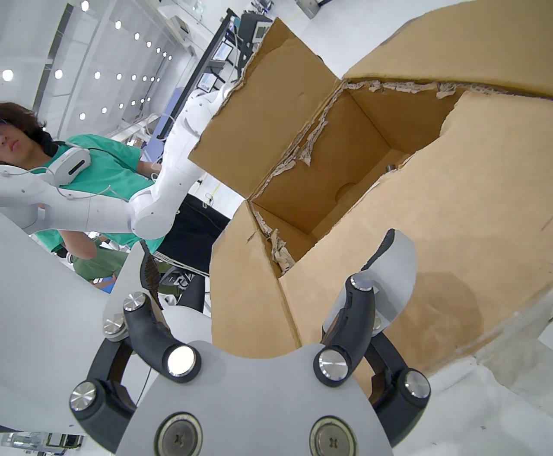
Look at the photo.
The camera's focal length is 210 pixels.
Does point (259, 219) lie beyond 200mm of the camera?
Yes
Camera-to-point (60, 36) range? In mm, please.
Approx. 2948mm
Which is more close to camera, point (389, 144) or point (171, 83)?
Point (389, 144)
hey which is further back, point (213, 256) or point (430, 223)
Point (213, 256)
Measure the straight-line distance from point (171, 83) to point (430, 223). In mm, please.
Approx. 6211mm
